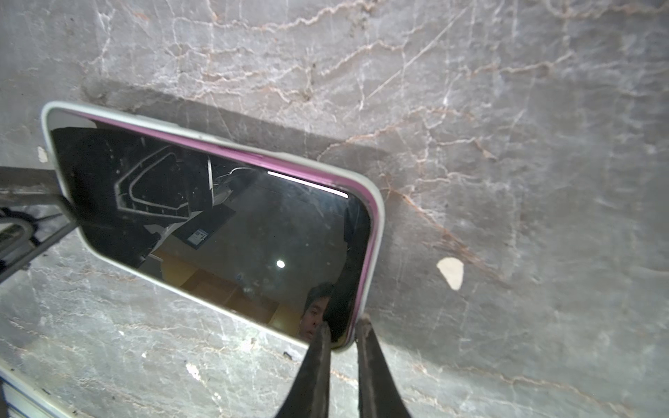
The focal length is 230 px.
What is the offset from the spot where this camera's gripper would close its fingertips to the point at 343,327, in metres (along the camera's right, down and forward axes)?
(0.001, 0.000, 0.005)

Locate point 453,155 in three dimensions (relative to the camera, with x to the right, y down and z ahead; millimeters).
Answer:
(37, -14, 79)

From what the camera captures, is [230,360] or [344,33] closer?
[344,33]

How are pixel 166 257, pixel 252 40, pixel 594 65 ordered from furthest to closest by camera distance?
pixel 166 257, pixel 252 40, pixel 594 65

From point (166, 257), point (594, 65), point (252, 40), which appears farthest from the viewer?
point (166, 257)

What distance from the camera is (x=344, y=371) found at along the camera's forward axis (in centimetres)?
11.2

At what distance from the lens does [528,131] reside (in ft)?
0.238

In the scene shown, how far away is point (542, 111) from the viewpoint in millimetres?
71

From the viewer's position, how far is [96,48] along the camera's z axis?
0.350 feet

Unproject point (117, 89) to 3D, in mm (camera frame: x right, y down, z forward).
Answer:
(-104, -48, 109)

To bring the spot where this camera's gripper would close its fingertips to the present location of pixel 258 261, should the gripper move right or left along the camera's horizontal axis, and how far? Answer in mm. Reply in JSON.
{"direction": "left", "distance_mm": 38}

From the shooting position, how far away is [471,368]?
0.095m

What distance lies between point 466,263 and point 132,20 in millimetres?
162

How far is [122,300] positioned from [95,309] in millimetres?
29

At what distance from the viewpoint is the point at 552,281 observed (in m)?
0.080

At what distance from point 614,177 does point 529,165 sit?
2.3 centimetres

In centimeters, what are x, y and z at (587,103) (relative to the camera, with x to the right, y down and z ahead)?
(7.0, -2.6, 6.8)

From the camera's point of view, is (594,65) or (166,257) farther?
(166,257)

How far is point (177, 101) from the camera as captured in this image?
0.102m

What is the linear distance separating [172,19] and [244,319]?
0.127 m

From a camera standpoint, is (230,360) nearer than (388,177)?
No

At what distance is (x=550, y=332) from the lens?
0.276ft

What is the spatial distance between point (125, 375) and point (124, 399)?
0.93 inches

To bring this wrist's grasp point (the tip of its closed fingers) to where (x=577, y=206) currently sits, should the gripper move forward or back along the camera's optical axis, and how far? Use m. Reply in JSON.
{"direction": "back", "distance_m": 0.021}

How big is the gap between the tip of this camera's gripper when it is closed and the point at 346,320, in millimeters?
6

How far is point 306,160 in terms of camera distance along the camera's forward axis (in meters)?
0.093

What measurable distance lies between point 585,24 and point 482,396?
0.408 ft
